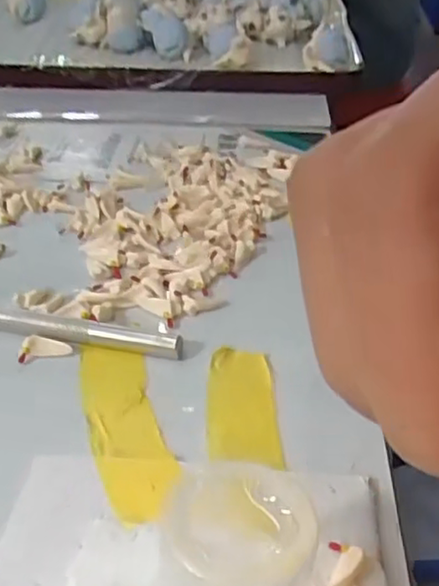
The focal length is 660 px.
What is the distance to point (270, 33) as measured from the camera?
0.480 meters

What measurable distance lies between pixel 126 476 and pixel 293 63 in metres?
0.369

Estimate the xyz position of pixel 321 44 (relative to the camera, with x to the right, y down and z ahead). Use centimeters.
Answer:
(6.2, -14.8, 42.3)

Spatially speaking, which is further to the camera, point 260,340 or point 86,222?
point 86,222

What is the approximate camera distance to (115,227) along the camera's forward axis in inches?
10.81

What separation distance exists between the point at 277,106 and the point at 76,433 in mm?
284

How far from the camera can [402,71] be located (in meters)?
1.419

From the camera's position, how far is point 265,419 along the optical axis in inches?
7.37

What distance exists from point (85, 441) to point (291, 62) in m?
0.359

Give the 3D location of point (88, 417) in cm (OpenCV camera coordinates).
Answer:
(-3.8, 3.6, 19.0)

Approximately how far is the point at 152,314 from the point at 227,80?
226 mm

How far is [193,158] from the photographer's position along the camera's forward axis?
0.332 metres

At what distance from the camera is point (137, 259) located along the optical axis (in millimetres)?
257

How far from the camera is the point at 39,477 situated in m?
0.171

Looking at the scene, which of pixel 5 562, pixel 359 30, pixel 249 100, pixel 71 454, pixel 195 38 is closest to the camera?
pixel 5 562

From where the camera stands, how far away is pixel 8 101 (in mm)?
416

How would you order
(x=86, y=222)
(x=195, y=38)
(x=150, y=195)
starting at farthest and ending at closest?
1. (x=195, y=38)
2. (x=150, y=195)
3. (x=86, y=222)

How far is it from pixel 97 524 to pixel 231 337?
8.6cm

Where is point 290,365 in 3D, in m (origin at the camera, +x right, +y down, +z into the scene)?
(0.022, 0.023, 0.207)

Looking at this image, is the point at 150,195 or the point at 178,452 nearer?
the point at 178,452

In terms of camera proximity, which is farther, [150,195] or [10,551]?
[150,195]

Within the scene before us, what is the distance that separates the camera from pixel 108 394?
199 millimetres

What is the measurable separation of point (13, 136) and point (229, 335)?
8.06 inches
